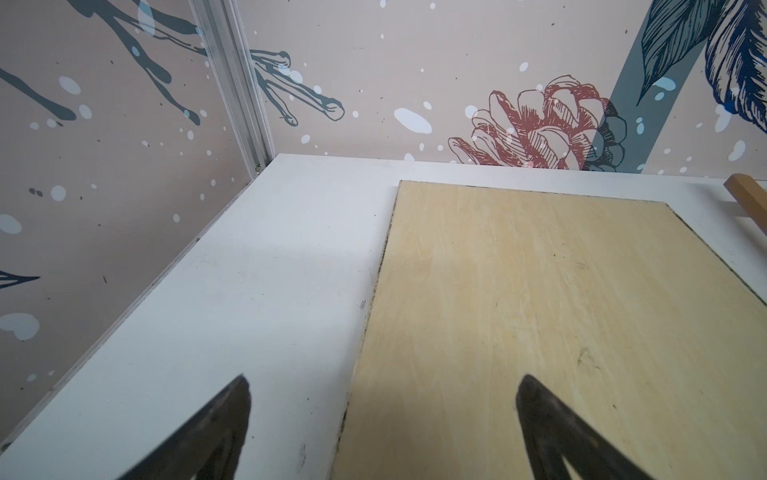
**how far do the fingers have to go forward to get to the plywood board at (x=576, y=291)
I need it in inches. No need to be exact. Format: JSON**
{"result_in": 4}

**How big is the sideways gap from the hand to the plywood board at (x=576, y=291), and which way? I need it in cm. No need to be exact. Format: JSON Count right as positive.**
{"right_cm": 16}

